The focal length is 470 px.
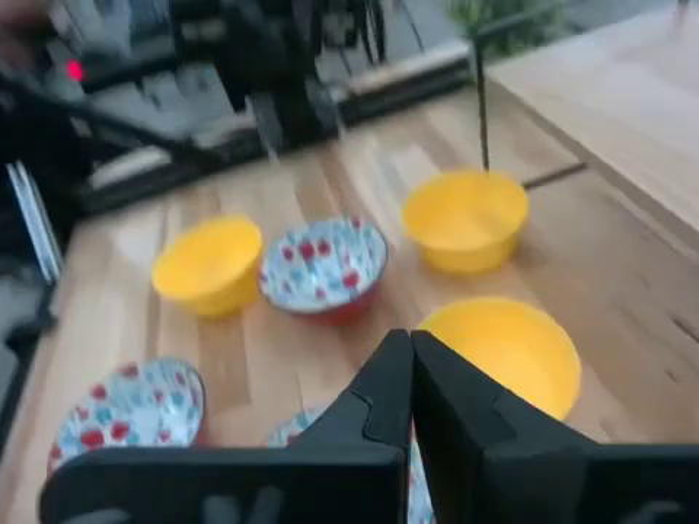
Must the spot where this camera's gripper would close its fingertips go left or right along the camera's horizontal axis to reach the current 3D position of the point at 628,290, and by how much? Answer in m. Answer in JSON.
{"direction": "right", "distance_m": 0.221}

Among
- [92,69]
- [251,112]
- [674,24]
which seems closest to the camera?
[674,24]

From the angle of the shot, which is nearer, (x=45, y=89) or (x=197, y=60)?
(x=197, y=60)

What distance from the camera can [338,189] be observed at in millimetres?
597

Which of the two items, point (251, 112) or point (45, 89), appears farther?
point (251, 112)

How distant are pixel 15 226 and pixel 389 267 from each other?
57.0 centimetres

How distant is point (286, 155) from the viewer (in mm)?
695

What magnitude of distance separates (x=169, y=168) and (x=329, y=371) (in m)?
0.47

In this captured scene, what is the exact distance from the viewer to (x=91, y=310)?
1.783 feet

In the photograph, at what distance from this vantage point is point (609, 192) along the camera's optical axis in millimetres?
479

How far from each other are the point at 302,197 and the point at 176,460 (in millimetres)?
580

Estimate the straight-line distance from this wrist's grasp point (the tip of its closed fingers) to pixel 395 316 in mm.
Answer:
324

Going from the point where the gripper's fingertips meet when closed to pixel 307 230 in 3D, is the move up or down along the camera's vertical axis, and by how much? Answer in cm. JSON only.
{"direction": "up", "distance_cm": 5.0}

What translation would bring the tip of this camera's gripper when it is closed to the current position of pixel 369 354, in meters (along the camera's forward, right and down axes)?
(0.299, 0.004, 0.060)

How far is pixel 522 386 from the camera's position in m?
0.35

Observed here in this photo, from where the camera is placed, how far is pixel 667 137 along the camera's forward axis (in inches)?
11.40

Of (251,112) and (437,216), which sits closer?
(437,216)

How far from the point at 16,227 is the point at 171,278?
14.29 inches

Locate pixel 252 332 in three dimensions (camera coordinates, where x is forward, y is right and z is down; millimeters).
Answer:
(458, -93, 68)

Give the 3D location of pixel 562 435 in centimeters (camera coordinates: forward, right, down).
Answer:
(6.0, 2.8, 2.2)

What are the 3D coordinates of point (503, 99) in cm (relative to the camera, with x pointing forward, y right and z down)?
(39.3, 12.9, -13.6)

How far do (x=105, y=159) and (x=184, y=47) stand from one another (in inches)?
16.38

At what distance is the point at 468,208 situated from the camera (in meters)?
0.49

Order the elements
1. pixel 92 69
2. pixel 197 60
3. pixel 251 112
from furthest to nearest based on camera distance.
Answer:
pixel 92 69 > pixel 251 112 > pixel 197 60

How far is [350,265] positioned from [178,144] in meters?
0.35

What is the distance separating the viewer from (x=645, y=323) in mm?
363

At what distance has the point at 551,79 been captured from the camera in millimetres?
375
